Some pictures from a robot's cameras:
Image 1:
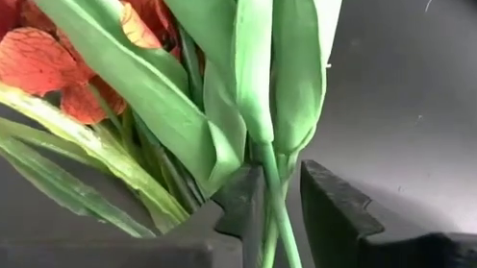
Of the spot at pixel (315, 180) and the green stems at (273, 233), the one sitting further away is the green stems at (273, 233).
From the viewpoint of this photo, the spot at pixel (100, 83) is 4 inches away.
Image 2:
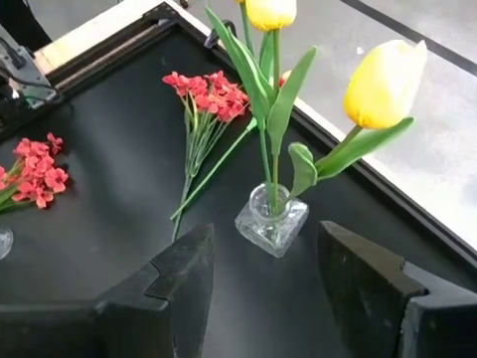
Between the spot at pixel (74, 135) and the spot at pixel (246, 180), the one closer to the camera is the spot at pixel (246, 180).
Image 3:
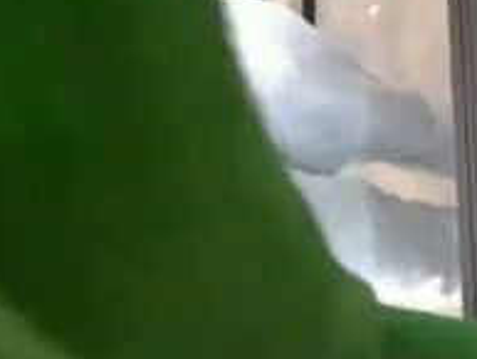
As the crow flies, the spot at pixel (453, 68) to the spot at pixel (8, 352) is 11 inches.
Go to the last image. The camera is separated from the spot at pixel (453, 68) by 12 inches.
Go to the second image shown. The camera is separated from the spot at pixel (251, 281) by 17 inches.
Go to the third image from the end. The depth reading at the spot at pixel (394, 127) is 6 inches.
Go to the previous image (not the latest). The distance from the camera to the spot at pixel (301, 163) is 9 inches.
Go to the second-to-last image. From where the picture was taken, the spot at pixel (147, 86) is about 25 inches away.
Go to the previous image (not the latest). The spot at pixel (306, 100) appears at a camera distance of 64 inches.
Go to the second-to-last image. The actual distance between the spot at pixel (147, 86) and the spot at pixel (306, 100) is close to 46 inches.
